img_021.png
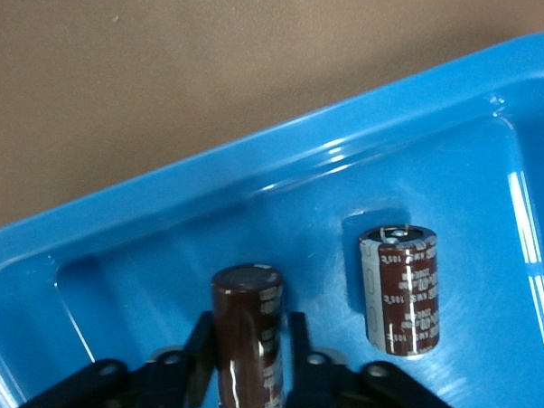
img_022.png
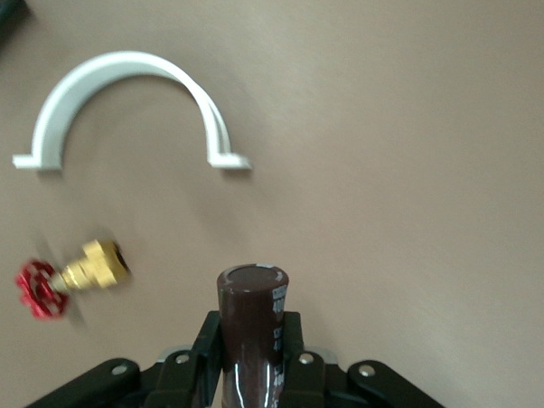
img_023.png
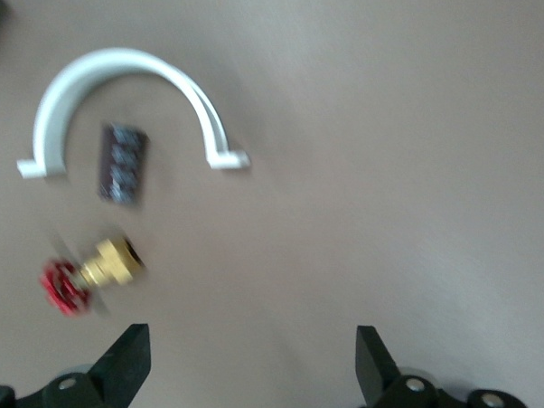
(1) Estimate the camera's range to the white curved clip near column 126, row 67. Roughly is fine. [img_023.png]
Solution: Roughly 29 cm.
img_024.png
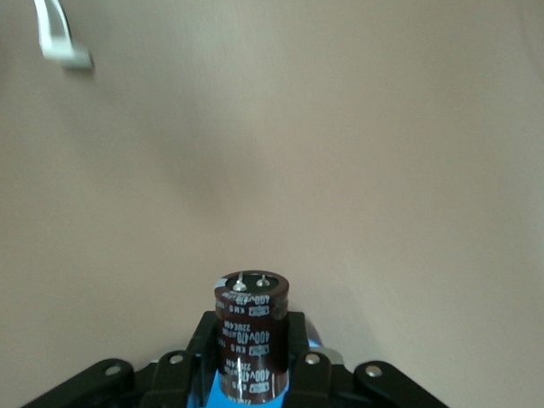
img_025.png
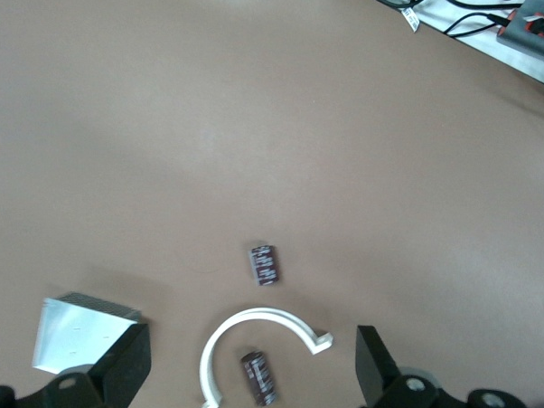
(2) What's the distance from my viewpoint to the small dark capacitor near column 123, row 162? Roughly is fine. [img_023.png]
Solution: Roughly 29 cm.
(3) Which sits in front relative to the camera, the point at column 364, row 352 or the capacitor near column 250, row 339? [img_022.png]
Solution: The capacitor near column 250, row 339.
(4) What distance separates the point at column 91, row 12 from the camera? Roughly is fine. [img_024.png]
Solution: Roughly 29 cm.
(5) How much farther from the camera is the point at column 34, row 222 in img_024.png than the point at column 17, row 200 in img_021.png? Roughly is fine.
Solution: 14 cm.
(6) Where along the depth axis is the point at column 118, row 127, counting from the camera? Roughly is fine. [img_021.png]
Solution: Roughly 15 cm.
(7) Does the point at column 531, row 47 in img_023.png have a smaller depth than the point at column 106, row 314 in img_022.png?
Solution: Yes.
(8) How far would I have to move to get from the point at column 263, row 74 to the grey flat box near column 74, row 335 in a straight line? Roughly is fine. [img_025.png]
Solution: Roughly 42 cm.
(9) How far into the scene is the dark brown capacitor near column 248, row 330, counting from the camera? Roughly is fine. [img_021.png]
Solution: Roughly 13 cm.
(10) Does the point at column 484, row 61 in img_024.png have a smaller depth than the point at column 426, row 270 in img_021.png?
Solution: No.
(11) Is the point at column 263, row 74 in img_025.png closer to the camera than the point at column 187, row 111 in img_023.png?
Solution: No.
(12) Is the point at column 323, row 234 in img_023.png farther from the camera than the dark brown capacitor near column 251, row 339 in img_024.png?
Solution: Yes.
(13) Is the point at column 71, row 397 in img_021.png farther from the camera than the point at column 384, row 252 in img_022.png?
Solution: No.
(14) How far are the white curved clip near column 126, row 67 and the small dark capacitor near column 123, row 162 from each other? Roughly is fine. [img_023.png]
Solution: Roughly 8 cm.
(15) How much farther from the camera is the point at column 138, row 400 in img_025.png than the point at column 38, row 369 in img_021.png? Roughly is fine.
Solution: 34 cm.
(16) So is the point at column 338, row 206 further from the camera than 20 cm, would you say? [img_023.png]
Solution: Yes.
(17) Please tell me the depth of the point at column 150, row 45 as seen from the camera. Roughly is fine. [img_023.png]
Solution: Roughly 29 cm.
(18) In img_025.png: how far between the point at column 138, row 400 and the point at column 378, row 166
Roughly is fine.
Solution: Roughly 46 cm.
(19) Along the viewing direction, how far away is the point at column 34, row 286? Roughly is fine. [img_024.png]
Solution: Roughly 30 cm.
